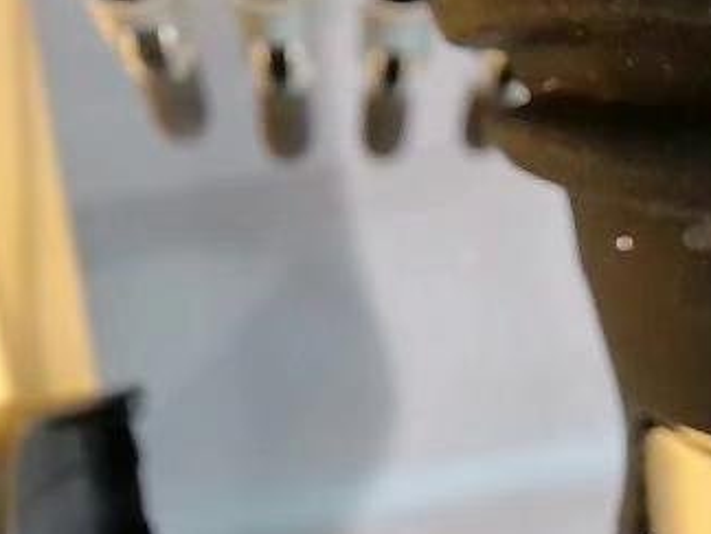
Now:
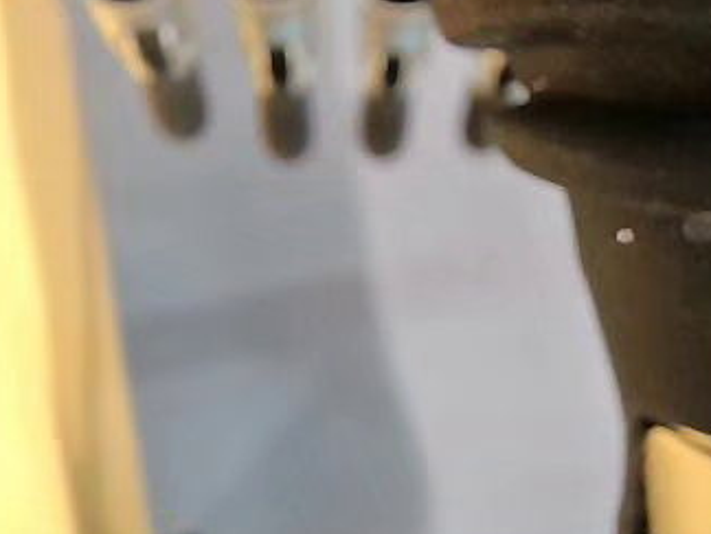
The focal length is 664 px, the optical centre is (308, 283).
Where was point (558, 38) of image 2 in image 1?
on the gripper
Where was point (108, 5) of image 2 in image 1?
on the gripper
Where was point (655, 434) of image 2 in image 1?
on the gripper
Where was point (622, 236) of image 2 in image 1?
on the gripper
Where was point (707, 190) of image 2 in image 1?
on the gripper
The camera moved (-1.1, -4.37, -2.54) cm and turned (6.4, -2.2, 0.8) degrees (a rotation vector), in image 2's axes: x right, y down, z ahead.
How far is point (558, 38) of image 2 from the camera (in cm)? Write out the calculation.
Same point in image 1: it moves with the camera, so can't triangulate
Depth by eye ≈ 6.7 cm
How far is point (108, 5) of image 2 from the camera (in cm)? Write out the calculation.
Same point in image 1: it moves with the camera, so can't triangulate
Depth by eye ≈ 11.2 cm
